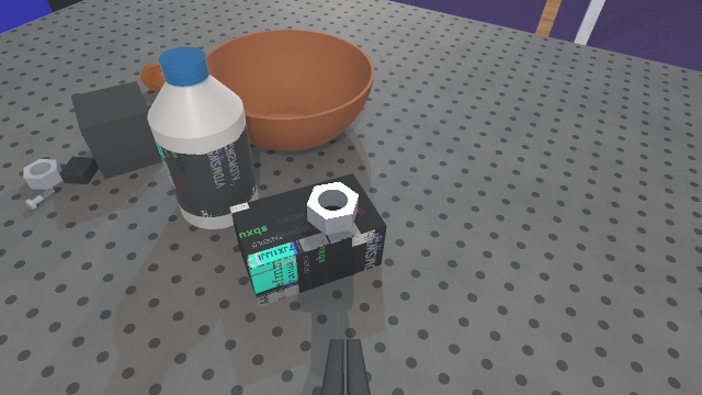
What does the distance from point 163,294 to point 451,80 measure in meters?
0.41

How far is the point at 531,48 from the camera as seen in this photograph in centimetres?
61.1

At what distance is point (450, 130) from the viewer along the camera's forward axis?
1.541 feet

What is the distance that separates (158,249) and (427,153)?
0.27 meters

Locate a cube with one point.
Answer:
[116,128]

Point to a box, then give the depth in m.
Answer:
(302, 246), 0.291 m

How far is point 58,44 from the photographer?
0.57 meters

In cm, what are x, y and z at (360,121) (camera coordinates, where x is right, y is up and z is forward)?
(1.0, 8.4, 47.5)

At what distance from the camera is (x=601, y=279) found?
1.113 feet

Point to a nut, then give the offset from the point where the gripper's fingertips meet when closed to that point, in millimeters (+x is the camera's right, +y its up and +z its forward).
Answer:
(329, 199), offset (-13, 67, 139)

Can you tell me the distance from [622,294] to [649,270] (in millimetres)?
40

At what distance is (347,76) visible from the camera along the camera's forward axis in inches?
18.41

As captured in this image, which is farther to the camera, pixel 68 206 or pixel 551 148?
pixel 551 148

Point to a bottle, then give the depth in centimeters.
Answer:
(202, 139), 29.6 centimeters

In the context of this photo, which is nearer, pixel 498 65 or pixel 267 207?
pixel 267 207

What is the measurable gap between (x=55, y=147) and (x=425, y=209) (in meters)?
0.37

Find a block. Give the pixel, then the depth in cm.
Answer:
(79, 170), 38.7 cm

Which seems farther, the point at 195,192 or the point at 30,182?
the point at 30,182

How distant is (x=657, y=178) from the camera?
16.76 inches

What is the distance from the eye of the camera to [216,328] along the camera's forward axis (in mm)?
299

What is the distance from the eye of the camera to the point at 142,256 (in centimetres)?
34.0

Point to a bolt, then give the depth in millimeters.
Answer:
(38, 199), 370 millimeters

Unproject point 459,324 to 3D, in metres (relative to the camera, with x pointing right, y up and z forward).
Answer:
(0.077, -0.090, 0.308)
